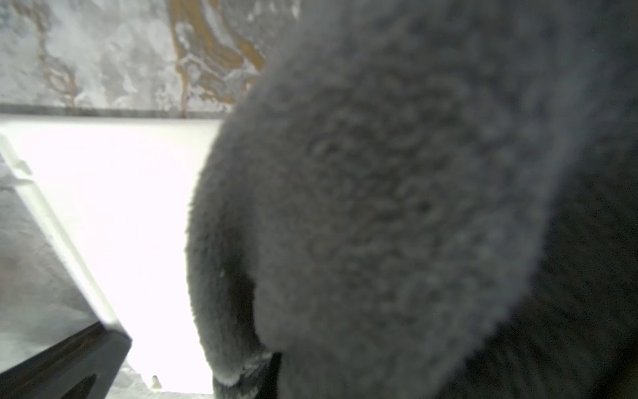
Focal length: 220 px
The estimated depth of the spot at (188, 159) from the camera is 7.8 cm.
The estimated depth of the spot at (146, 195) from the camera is 8.6 cm.
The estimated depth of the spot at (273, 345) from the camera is 6.5 cm.
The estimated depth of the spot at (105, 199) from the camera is 8.8 cm.
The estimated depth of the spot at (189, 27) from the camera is 6.2 cm.
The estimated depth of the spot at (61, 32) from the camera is 6.4 cm.
